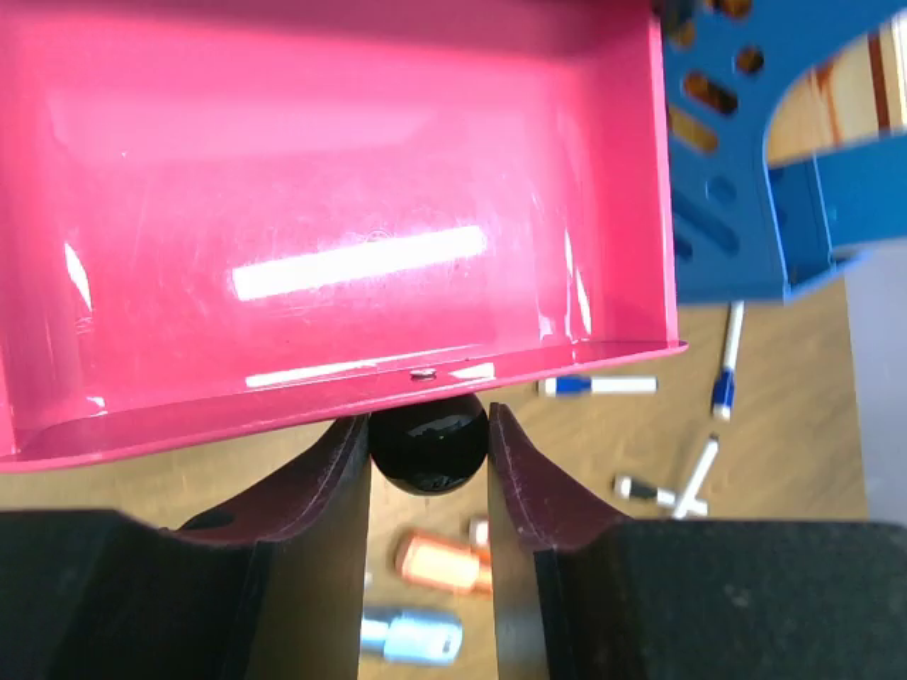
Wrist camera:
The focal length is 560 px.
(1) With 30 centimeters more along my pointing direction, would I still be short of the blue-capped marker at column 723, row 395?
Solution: No.
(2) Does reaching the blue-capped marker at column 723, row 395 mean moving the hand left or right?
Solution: Right, as far as I can tell.
